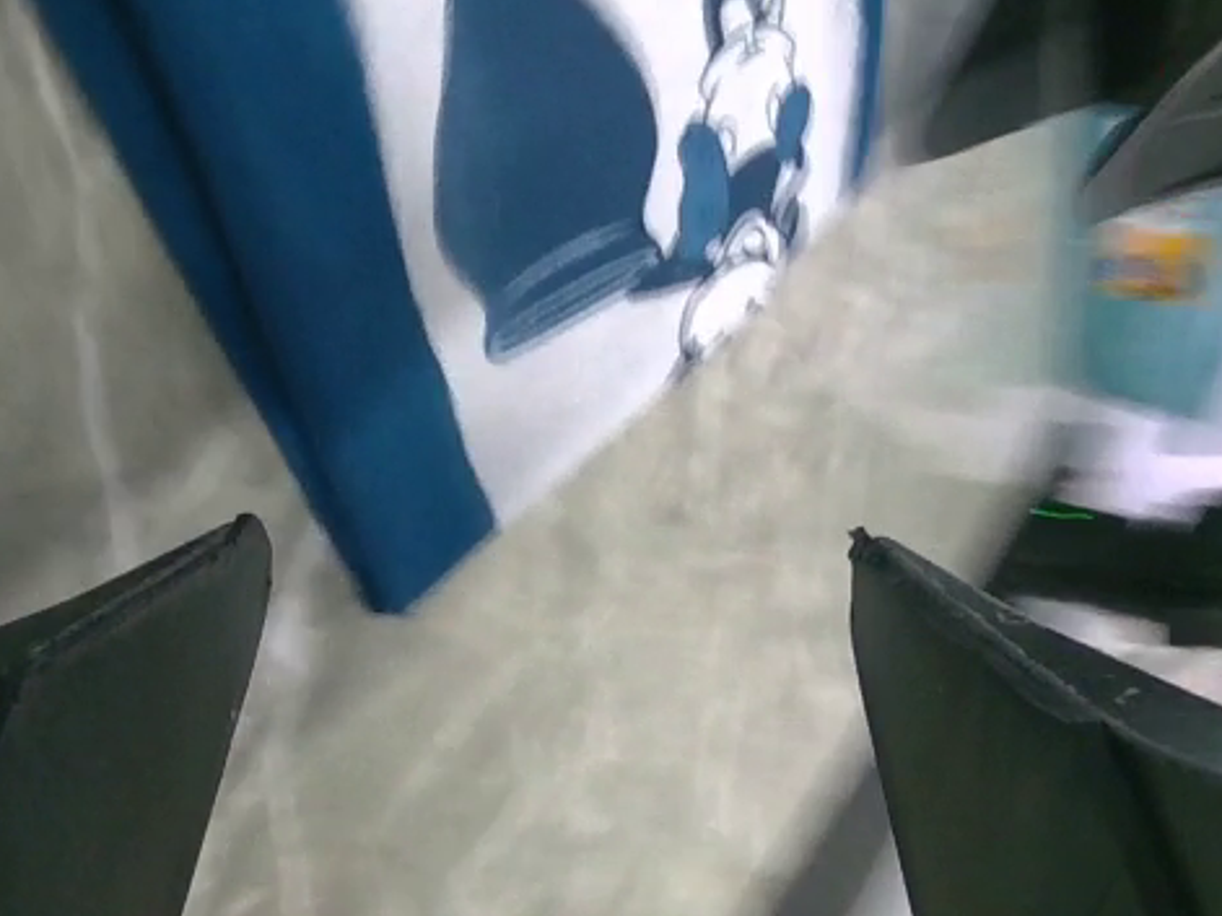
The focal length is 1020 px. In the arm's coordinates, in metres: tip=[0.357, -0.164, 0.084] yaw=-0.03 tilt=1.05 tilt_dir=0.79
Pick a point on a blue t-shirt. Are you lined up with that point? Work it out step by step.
Blue t-shirt: at (486, 99)
Going straight down, the gripper lands at: (301, 480)
Error right in the picture: about 0.030 m
Error up in the picture: about 0.070 m
Picture right, in the arm's axes = (cos(yaw), sin(yaw)) = (cos(-0.03), sin(-0.03)) = (1.000, -0.030)
Picture up, in the arm's axes = (-sin(yaw), cos(yaw)) = (0.030, 1.000)
Move = error right * picture right + error up * picture up = 0.030 * (1.000, -0.030) + 0.070 * (0.030, 1.000) = (0.032, 0.069) m
Goal = tip + move = (0.357, -0.164) + (0.032, 0.069) = (0.389, -0.095) m
Length of the move = sqrt(0.032^2 + 0.069^2) = 0.076 m
Lined up (within 0.02 m)? 0.076 >= 0.02, so no
